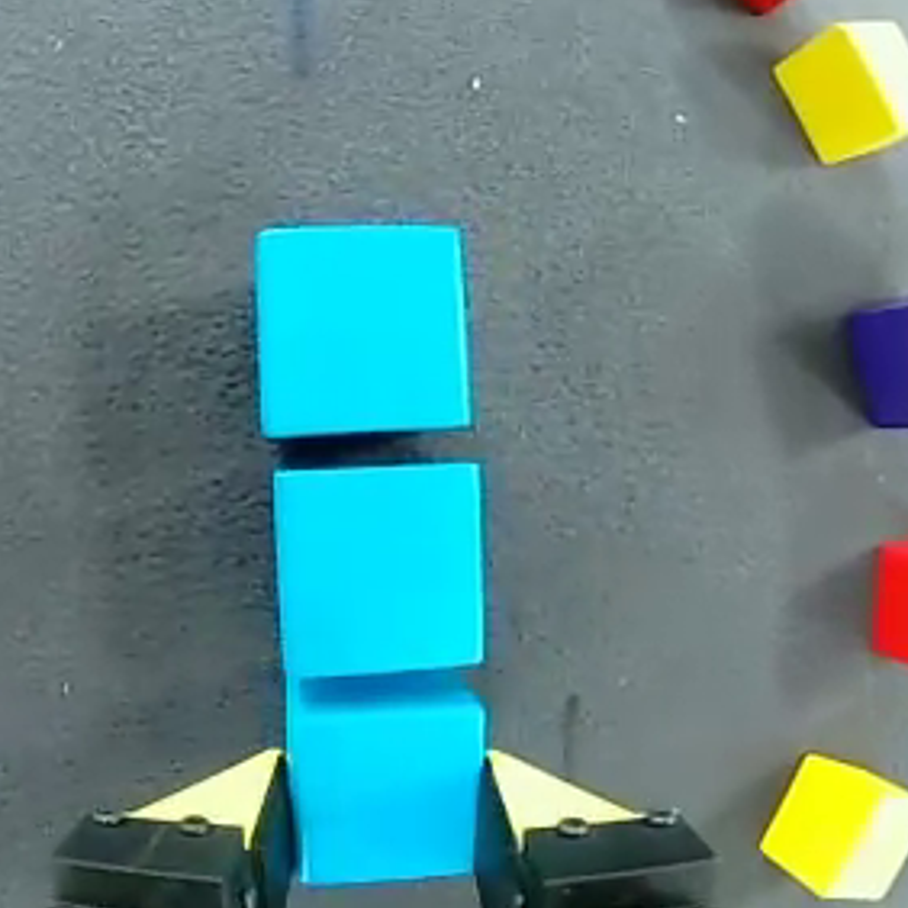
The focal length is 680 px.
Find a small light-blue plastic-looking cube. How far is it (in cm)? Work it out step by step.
Location: (362, 304)
Edge pixels: (259, 331), (465, 331)
Size in the image = 465 - 259 = 206 px
Physical size ~ 2.9 cm
Distance from the camera = focal length * physical size / size in the image = 680 * 2.9 / 206 = 9.6 cm
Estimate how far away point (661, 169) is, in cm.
12.8
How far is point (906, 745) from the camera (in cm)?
15.3
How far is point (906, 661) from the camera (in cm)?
13.4
